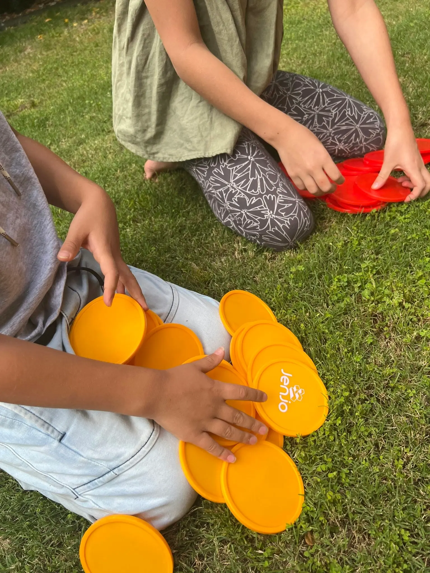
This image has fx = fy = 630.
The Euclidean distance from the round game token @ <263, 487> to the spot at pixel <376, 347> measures 258mm.
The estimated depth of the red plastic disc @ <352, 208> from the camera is 1092mm.
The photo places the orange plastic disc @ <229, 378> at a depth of 869mm.
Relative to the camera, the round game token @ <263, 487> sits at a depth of 792mm.
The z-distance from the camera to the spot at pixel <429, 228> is 1013mm.
